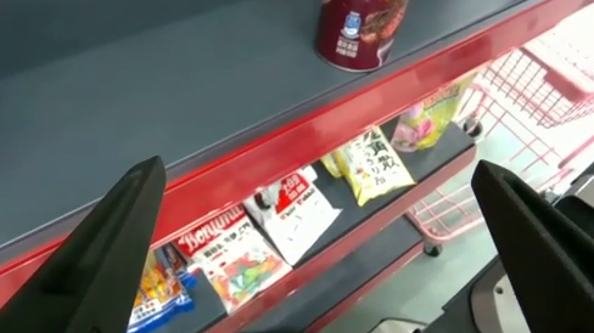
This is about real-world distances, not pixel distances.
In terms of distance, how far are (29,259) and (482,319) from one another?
0.35m

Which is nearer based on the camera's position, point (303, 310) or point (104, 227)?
point (104, 227)

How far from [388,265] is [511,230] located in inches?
41.32

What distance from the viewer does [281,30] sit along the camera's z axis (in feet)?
1.16

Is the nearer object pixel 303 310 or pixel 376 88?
pixel 376 88

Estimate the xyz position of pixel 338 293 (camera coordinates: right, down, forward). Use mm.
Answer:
(110, 336, 1034)

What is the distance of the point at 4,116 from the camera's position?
0.27 meters

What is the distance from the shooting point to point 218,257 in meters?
0.61

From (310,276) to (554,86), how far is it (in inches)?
21.54

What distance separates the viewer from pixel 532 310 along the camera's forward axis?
96 millimetres

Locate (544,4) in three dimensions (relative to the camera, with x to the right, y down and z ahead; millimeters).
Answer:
(262, -172, 435)

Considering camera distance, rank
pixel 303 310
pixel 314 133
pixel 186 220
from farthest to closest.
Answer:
1. pixel 303 310
2. pixel 314 133
3. pixel 186 220

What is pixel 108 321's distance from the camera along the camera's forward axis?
0.278 feet

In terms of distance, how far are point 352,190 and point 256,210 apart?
19.9 centimetres

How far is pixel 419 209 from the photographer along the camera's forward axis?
129.4cm

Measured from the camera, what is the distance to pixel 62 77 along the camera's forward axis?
295 mm

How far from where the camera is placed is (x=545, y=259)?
90 millimetres

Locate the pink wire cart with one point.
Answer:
(561, 80)
